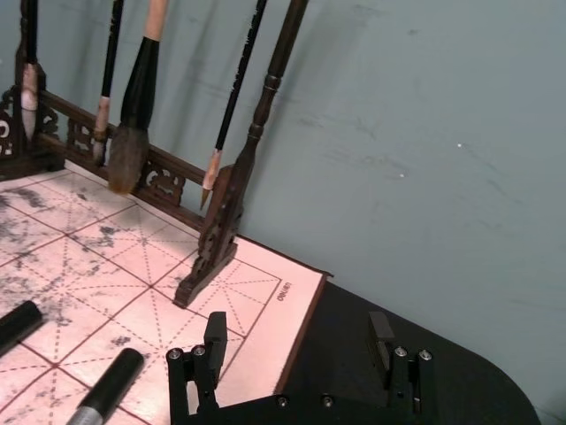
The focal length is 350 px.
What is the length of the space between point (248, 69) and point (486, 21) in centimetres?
23.1

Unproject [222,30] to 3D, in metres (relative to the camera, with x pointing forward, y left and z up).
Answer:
(0.374, 0.063, 0.197)

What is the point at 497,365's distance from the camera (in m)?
0.418

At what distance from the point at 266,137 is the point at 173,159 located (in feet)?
0.404

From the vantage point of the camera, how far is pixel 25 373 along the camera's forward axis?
8.63 inches

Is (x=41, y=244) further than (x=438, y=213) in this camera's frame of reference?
No

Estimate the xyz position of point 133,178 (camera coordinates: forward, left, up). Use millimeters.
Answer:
(318, 135, 31)

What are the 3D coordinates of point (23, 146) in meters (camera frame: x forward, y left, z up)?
(0.373, 0.278, 0.071)

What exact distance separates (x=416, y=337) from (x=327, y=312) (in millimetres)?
110

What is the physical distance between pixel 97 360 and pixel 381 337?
20.3cm

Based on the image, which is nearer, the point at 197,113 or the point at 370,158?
the point at 370,158

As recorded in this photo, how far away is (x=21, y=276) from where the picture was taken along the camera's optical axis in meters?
0.278

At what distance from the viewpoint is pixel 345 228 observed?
1.354 ft

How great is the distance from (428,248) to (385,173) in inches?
3.95

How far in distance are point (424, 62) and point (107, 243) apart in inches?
14.04

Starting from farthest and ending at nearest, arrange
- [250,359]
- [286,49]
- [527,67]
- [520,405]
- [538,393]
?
1. [538,393]
2. [520,405]
3. [527,67]
4. [250,359]
5. [286,49]

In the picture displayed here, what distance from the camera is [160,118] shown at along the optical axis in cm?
43.2

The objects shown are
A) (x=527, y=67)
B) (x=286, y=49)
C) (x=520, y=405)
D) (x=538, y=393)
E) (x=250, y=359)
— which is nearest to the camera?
(x=286, y=49)

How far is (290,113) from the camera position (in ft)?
1.266

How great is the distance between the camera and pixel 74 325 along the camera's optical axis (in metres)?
0.258

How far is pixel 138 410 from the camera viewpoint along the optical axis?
22.3cm

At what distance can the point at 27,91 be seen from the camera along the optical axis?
32.7cm

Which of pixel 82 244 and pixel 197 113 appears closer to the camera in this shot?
pixel 82 244
